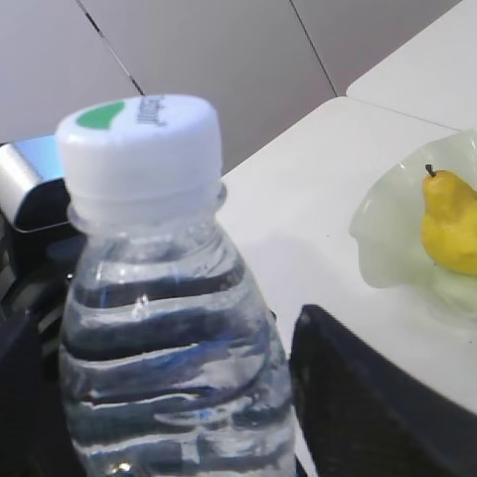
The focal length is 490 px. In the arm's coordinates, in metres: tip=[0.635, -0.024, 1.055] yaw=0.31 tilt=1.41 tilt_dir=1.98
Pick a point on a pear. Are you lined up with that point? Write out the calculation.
Pear: pixel (452, 224)
Spot straight below the gripper: (162, 322)
Error right in the image ≈ 0.134 m
Error up in the image ≈ 0.236 m
Image right, in the arm's axes = (cos(yaw), sin(yaw)) = (cos(0.31), sin(0.31)) = (0.952, 0.305)
Image up, in the arm's axes = (-sin(yaw), cos(yaw)) = (-0.305, 0.952)
Move = error right × image right + error up × image up = 0.134 × (0.952, 0.305) + 0.236 × (-0.305, 0.952) = (0.056, 0.266) m
Goal = tip + move = (0.635, -0.024) + (0.056, 0.266) = (0.691, 0.242) m
Distance to move = √(0.056² + 0.266²) = 0.272 m
Lined up (within 0.02 m)? 0.272 ≥ 0.02, so no
